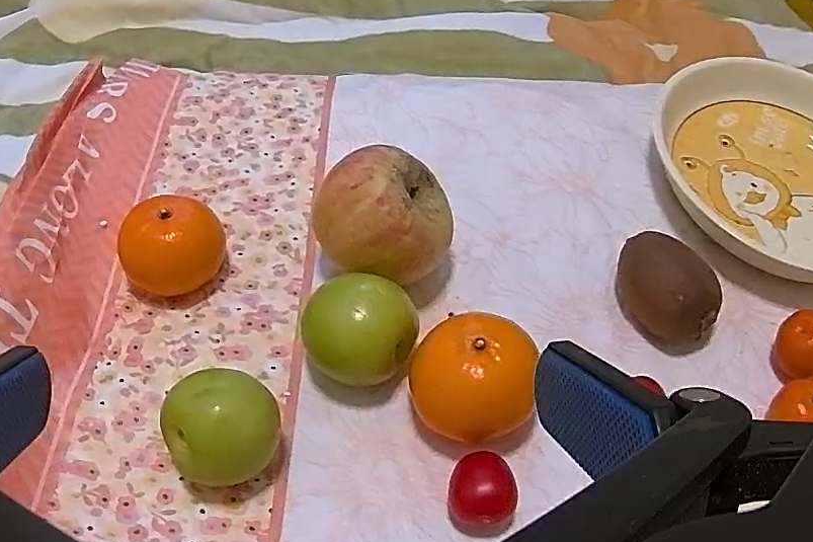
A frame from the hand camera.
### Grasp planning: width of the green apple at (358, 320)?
5.4 centimeters

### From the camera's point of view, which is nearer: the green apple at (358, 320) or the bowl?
The green apple

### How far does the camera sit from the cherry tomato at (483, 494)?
29.5 centimeters

